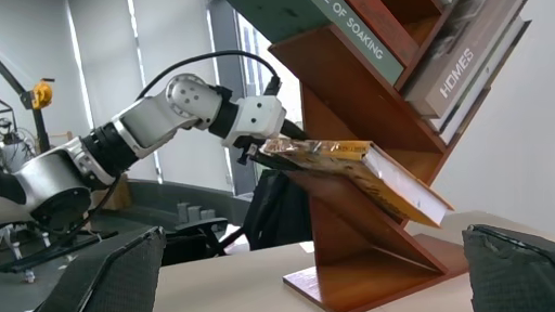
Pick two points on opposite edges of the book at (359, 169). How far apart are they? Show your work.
True size ≈ 19.7 cm
Edges: (280, 139), (449, 204)
Size in pixels = √((449 - 280)² + (204 - 139)²) = 181 px
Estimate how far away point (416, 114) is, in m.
0.460
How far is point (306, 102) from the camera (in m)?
0.569
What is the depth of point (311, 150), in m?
0.442
